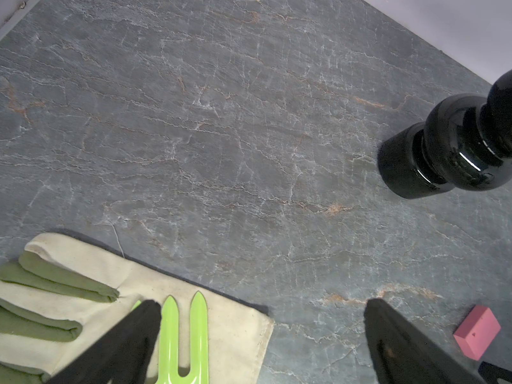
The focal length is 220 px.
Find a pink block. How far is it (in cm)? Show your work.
Location: (478, 330)
Opposite edges: (462, 351), (492, 312)
Apparent size = √((492 − 462)² + (351 − 312)²) = 49 px
Actual size ≈ 6.3 cm
Depth = focal length × actual size / apparent size = 220 × 6.3 / 49 = 28.3 cm
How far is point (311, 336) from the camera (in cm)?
23.6
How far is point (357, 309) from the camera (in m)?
0.255
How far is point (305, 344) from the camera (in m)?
0.233
